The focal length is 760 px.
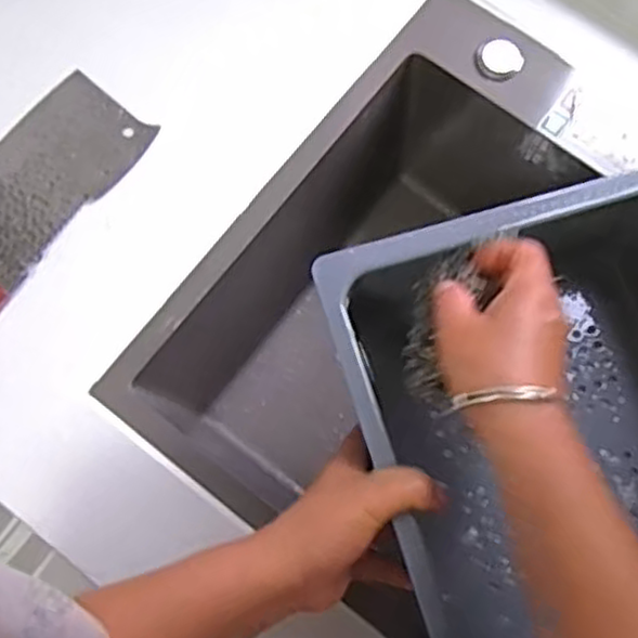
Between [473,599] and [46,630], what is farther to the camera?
[473,599]

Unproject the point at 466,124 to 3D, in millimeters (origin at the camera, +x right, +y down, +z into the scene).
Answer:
(157, -206, 809)

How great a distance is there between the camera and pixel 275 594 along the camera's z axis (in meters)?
0.396

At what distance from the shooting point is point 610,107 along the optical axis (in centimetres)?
62.0

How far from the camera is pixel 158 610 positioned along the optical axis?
38.2 centimetres

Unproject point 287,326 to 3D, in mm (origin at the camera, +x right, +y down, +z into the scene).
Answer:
(-31, 8, 781)

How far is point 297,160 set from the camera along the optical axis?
615 mm

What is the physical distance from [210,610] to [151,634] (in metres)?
0.031

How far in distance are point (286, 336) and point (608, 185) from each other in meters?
0.386

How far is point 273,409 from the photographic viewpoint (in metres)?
0.785

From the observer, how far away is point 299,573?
397 mm

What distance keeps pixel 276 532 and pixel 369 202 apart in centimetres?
48.1

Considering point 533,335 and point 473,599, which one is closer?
point 533,335

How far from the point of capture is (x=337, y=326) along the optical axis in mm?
453

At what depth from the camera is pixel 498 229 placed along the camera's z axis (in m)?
0.467

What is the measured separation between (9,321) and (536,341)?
1.325ft

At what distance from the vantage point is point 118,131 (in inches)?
24.62

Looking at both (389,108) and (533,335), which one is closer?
(533,335)

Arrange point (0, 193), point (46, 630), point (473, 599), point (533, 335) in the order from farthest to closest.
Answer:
point (0, 193)
point (473, 599)
point (533, 335)
point (46, 630)

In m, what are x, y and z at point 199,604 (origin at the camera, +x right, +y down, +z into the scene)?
(-0.060, 0.146, 0.386)

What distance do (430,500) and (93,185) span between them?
14.75 inches

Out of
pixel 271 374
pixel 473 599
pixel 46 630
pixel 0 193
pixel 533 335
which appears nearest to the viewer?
pixel 46 630

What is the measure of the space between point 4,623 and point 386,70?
0.490 m
